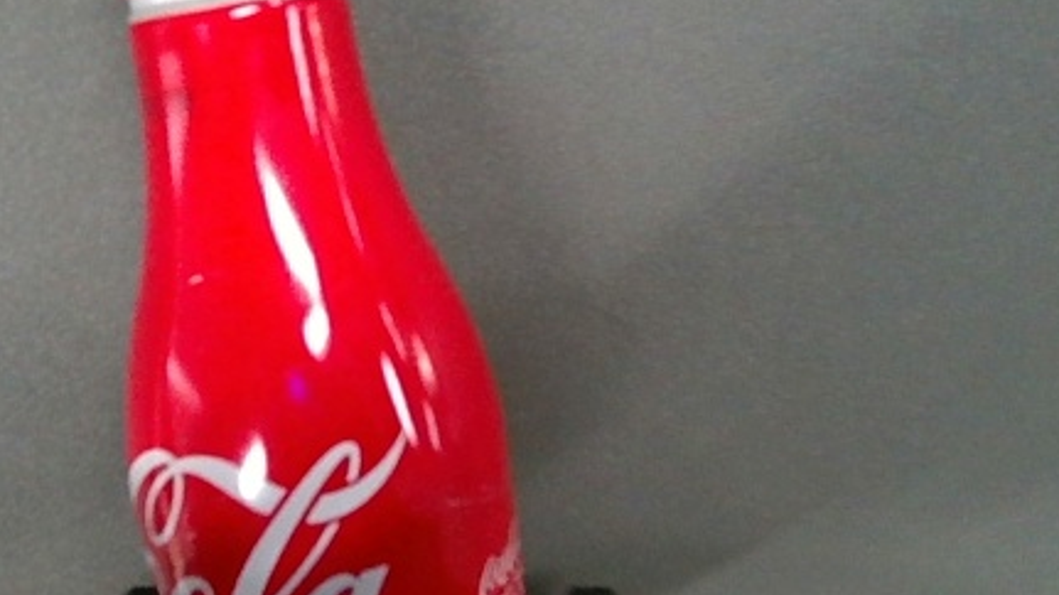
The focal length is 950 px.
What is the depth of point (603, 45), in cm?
14.3
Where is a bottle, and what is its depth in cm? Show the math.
Pixel: (313, 448)
Edges: (129, 380), (475, 334)
Size in the image = √((475 - 129)² + (380 - 334)²) = 349 px
Real size ≈ 4.5 cm
Distance from the camera = focal length · real size / size in the image = 950 · 4.5 / 349 = 12.2 cm
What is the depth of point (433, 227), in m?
0.148
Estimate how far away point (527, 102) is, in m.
0.144
